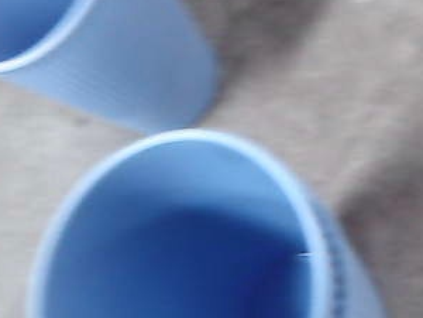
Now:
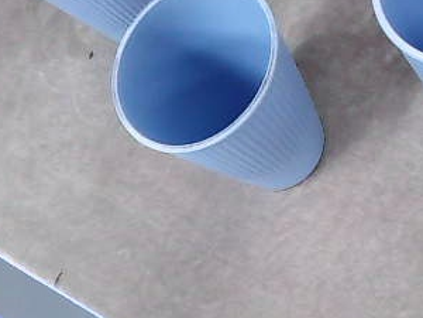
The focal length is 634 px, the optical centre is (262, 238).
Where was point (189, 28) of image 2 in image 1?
[202, 185]
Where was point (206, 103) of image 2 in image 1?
[218, 266]
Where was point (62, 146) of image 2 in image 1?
[31, 239]
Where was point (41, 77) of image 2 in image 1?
[15, 138]
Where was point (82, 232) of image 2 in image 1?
out of view
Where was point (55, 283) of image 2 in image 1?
out of view
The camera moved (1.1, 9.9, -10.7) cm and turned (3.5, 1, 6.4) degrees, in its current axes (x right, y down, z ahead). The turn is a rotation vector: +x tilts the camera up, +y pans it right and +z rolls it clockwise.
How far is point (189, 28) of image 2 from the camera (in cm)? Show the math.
Match in image 1: (202, 185)
Lens distortion: small
Corrected for the turn = (202, 185) rotated by (-3.5, -1, -6.4) degrees = (188, 231)
Disparity in y = 231 - 28 = 203 px
Pixels from centre = 231 - 238 = -7 px
Depth = (focal length * move down - pixels from centre * move ahead) / disparity = (634 * 9.9 - (-7) * (-10.7)) / 203 = (6276.6 - 74.9) / 203 = 6201.7 / 203 = 30.6 cm
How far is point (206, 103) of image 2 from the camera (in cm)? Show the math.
Match in image 1: (218, 266)
Lens distortion: small
Corrected for the turn = (218, 266) rotated by (-3.5, -1, -6.4) degrees = (212, 310)
Disparity in y = 310 - 103 = 207 px
Pixels from centre = 310 - 238 = 72 px
Depth = (focal length * move down - pixels from centre * move ahead) / disparity = (634 * 9.9 - 72 * (-10.7)) / 207 = (6276.6 - (-770.4)) / 207 = 7047 / 207 = 34.0 cm
